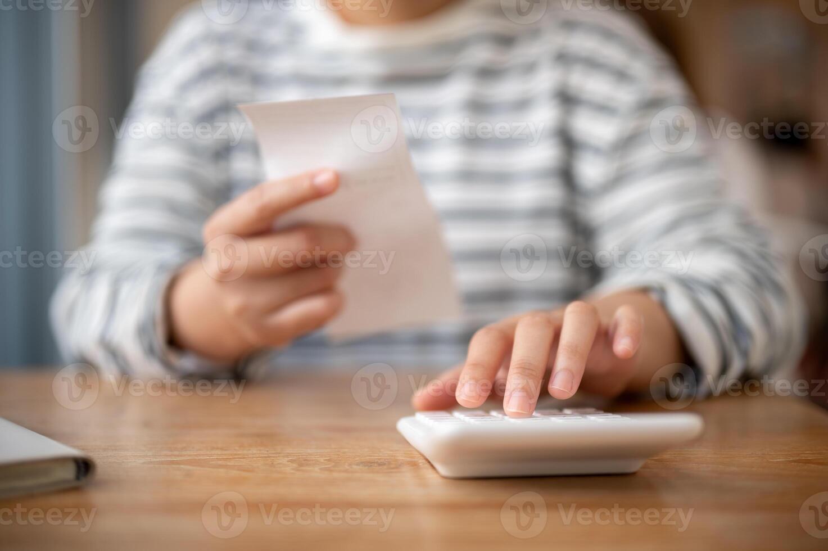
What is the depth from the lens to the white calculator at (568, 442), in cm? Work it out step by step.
Edges: (400, 435), (702, 429)
Physical span across the view ~ 16.0 cm
Span in the image = sqrt((702 - 400)**2 + (435 - 429)**2) = 302 px
Focal length ~ 710 px
Distance from the camera = focal length * physical span / span in the image = 710 * 16.0 / 302 = 37.6 cm
